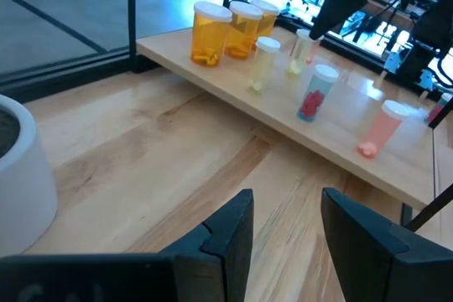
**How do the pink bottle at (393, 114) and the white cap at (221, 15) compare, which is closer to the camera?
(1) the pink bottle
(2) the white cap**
1

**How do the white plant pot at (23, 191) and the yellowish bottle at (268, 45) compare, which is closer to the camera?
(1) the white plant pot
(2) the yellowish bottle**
1

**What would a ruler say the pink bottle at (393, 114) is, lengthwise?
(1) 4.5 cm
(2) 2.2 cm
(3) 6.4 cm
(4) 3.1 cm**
3

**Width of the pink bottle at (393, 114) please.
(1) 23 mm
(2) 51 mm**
1

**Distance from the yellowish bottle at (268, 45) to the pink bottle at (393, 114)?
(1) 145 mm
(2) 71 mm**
1

